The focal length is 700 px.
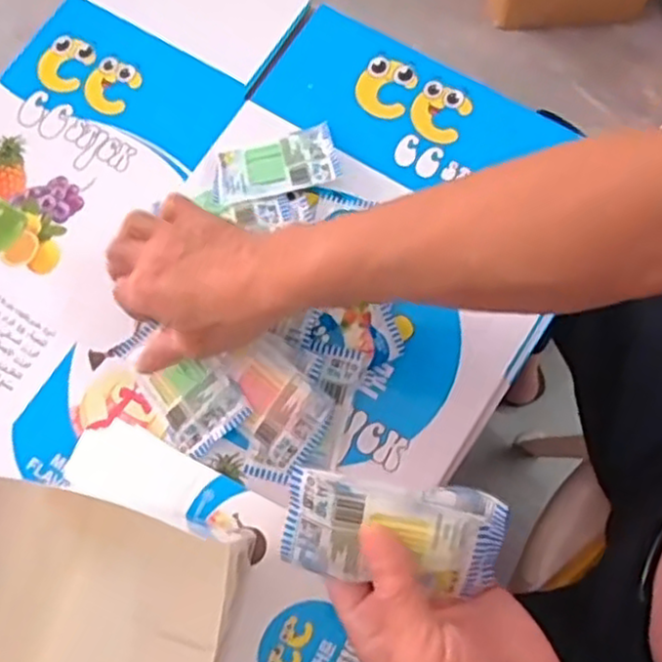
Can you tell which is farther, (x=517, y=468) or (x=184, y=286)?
(x=517, y=468)

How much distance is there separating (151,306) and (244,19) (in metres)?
0.33

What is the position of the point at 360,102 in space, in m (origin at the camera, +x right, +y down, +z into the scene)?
(0.024, -0.188, 0.577)

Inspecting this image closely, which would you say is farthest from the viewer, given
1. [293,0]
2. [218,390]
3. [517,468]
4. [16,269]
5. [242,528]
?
[517,468]

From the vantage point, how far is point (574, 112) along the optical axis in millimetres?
1175

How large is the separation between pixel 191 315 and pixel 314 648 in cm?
21.9

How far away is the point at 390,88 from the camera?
22.94 inches

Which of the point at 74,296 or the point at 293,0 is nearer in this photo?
the point at 74,296

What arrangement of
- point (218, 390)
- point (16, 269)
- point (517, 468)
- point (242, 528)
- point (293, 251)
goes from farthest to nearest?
point (517, 468), point (16, 269), point (218, 390), point (242, 528), point (293, 251)

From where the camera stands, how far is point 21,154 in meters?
0.58

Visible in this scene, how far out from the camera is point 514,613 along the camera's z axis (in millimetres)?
358

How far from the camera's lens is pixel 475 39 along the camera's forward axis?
3.834ft

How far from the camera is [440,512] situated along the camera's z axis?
34.3 cm

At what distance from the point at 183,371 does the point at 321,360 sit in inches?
3.98

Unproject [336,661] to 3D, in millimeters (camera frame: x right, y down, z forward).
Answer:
(3, 204, 433)

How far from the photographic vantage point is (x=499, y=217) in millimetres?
353

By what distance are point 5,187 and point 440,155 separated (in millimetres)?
356

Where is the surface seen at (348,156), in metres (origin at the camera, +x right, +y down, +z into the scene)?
(0.014, -0.140, 0.563)

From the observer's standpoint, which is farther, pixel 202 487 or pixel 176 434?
pixel 176 434

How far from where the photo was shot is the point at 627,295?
0.35 m

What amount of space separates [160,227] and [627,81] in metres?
1.00

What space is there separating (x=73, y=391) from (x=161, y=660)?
208mm

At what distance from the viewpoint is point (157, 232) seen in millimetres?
468
